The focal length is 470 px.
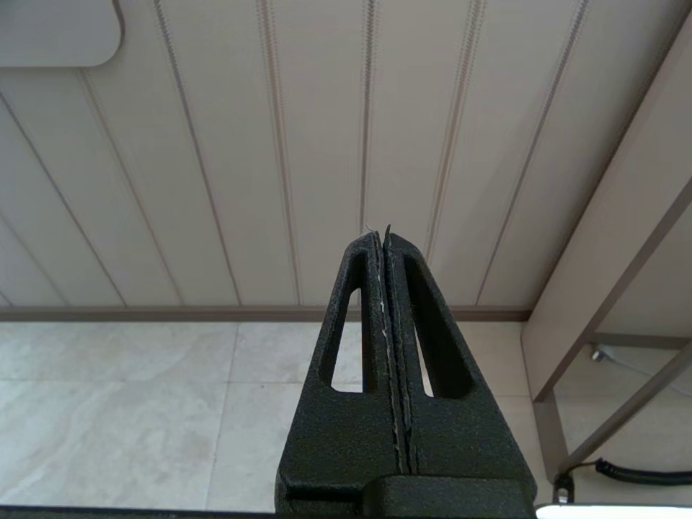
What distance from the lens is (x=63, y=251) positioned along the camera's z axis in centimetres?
83.9

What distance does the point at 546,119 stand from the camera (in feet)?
2.13

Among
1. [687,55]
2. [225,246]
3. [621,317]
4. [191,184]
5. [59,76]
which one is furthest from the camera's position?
[621,317]

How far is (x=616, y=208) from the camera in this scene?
2.100 feet

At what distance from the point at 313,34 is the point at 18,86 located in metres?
0.39

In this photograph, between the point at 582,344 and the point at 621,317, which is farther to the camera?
the point at 621,317

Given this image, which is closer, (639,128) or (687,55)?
(687,55)

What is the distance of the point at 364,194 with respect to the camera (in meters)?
0.75

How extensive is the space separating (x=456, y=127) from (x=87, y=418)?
0.81m

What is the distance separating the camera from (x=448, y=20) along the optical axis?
0.55 meters

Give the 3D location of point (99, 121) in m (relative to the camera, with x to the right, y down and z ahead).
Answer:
(-0.335, -0.189, 0.641)

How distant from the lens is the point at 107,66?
58.5cm

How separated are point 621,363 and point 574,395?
12.6 cm

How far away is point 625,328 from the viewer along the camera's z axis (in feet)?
3.10

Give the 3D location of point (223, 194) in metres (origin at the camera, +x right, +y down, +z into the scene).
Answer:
(-0.191, -0.103, 0.745)

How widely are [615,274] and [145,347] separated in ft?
2.74

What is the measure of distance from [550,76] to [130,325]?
878 millimetres

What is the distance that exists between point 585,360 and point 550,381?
18.1cm

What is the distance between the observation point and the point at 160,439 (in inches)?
32.61

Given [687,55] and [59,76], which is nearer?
[687,55]

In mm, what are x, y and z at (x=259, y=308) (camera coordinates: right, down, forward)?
(-176, 102, 976)

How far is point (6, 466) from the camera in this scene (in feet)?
2.63

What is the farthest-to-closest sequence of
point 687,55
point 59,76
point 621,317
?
point 621,317, point 59,76, point 687,55
